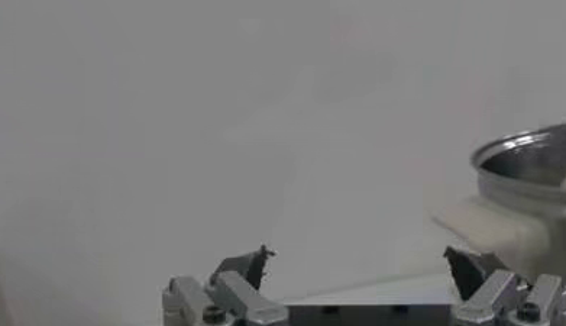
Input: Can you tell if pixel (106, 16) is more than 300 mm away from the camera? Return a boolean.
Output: True
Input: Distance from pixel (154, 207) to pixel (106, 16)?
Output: About 259 mm
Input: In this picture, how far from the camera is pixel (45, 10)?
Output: About 630 mm
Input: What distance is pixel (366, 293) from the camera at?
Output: About 655 mm
